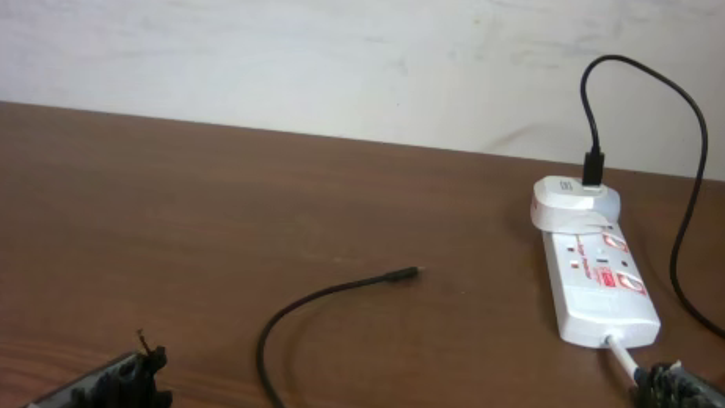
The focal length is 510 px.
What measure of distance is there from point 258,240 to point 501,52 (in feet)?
1.083

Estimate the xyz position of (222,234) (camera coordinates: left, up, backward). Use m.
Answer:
(0.120, -0.026, -0.452)

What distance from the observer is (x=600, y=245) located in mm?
393

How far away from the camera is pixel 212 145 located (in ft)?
2.021

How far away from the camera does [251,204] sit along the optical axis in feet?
1.627

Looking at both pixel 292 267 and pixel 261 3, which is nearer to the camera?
pixel 292 267

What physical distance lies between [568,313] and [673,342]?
0.082m

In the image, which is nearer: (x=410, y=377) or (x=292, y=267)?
(x=410, y=377)

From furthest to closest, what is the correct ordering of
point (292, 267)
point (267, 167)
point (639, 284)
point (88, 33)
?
point (88, 33) > point (267, 167) > point (292, 267) > point (639, 284)

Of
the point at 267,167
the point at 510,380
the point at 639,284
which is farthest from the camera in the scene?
the point at 267,167

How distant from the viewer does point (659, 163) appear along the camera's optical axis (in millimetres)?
569

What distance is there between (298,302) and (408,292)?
0.081 metres

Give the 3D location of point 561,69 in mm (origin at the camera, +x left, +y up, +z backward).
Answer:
(-219, 148, -544)

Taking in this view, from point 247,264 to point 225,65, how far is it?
1.030 feet

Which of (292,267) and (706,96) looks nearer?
(292,267)

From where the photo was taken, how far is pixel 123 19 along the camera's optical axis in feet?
2.066

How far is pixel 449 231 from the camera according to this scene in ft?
1.501

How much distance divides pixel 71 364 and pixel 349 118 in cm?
39.8

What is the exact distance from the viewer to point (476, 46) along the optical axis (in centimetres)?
55.3

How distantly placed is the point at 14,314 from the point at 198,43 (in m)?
0.375

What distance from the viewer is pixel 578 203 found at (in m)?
0.398

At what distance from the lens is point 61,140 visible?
621mm

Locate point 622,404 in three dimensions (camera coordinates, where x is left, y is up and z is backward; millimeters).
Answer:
(-156, -120, -294)
